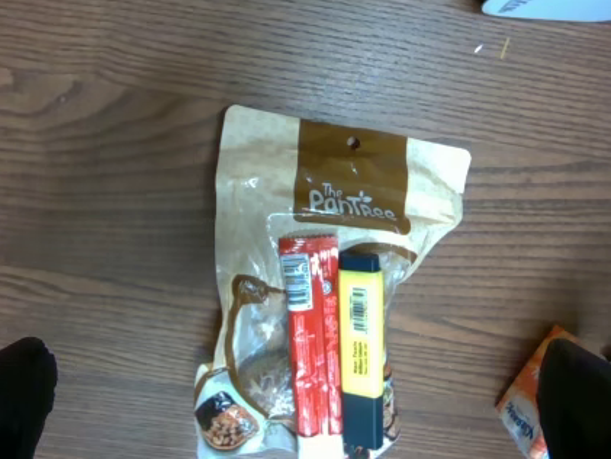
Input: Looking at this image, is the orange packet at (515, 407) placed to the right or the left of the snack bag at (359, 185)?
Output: right
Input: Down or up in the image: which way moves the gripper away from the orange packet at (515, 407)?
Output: up
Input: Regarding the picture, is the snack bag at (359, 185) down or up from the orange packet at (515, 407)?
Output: up
